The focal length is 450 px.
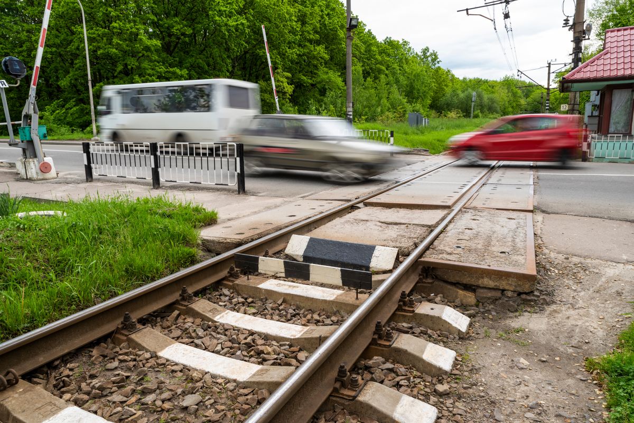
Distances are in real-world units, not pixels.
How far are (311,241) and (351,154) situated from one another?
620cm

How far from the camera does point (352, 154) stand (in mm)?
10680

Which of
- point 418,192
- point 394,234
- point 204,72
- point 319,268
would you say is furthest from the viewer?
point 204,72

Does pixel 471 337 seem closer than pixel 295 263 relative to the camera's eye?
Yes

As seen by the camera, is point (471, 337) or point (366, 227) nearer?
point (471, 337)

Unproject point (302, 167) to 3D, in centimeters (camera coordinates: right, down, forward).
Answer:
(-35, -110, 1126)

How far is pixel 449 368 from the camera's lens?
2.75 meters

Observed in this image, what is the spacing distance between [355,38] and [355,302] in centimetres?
5084

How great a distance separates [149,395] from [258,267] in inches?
73.1

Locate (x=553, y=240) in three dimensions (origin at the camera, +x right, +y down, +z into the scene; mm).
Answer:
(2939, 361, 5625)

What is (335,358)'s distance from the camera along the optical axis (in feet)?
8.63

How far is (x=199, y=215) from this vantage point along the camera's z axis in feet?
19.7

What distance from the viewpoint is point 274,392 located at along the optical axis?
2.20 meters

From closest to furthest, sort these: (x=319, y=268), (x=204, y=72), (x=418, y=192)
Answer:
1. (x=319, y=268)
2. (x=418, y=192)
3. (x=204, y=72)

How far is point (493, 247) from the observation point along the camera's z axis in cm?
468

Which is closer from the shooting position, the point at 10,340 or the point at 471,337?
the point at 10,340

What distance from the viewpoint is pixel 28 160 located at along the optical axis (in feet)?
35.7

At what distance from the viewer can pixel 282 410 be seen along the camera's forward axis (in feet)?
7.06

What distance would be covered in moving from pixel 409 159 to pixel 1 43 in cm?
3580

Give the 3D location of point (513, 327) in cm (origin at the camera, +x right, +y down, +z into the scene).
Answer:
(148, 87, 341)

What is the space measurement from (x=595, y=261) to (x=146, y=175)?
9204 mm

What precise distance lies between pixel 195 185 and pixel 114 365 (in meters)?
7.81

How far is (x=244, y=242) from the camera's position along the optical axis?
5070 millimetres
